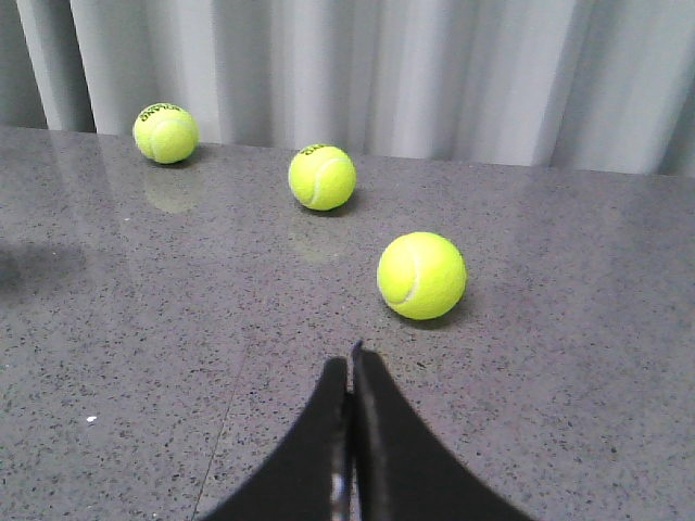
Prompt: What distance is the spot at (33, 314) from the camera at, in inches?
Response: 15.7

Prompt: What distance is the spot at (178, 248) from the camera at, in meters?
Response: 0.479

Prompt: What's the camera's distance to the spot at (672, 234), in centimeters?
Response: 54.4

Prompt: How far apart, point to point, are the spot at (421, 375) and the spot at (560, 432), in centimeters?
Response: 9.1

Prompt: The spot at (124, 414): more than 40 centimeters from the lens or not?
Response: no

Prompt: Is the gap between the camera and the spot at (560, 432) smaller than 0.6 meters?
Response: yes

